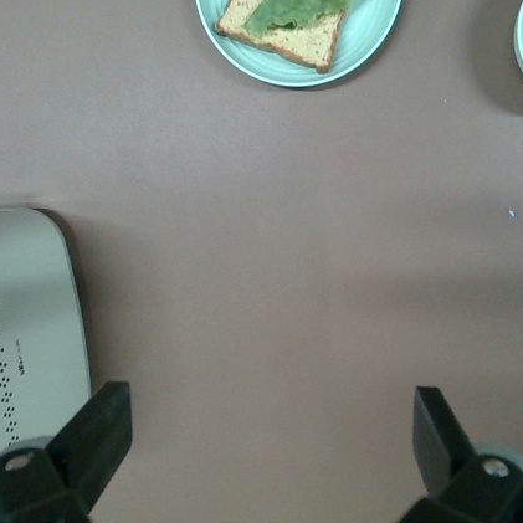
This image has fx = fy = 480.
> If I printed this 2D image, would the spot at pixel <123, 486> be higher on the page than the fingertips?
No
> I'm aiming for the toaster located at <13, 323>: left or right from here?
Left
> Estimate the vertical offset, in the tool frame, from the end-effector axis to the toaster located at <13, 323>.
Down: 4 centimetres
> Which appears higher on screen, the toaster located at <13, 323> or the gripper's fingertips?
The toaster located at <13, 323>
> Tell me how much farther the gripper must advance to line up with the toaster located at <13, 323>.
25 centimetres
